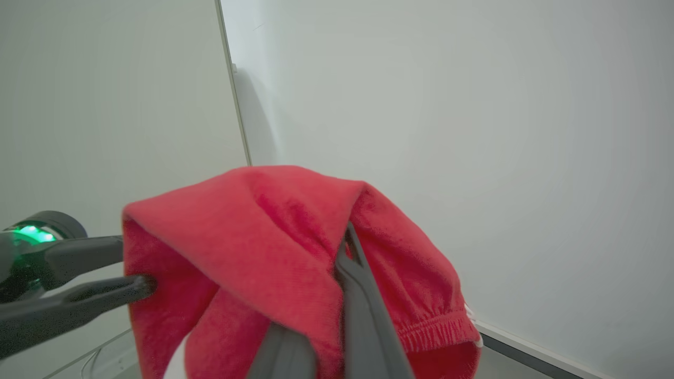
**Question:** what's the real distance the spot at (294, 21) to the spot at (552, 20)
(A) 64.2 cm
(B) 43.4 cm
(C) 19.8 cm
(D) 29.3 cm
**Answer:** (A)

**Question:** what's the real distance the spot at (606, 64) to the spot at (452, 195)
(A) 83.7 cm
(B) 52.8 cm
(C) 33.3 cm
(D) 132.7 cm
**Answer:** (C)

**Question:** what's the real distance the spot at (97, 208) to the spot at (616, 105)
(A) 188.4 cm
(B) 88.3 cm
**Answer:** (B)

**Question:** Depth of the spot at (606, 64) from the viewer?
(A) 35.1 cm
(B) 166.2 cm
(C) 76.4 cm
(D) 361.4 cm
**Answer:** (A)

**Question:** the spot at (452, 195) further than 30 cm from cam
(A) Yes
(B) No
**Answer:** (A)

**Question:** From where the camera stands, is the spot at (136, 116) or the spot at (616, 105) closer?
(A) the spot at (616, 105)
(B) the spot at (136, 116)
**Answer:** (A)

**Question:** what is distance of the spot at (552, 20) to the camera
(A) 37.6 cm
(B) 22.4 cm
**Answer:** (A)

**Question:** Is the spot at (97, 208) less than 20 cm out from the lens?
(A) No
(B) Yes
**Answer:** (A)

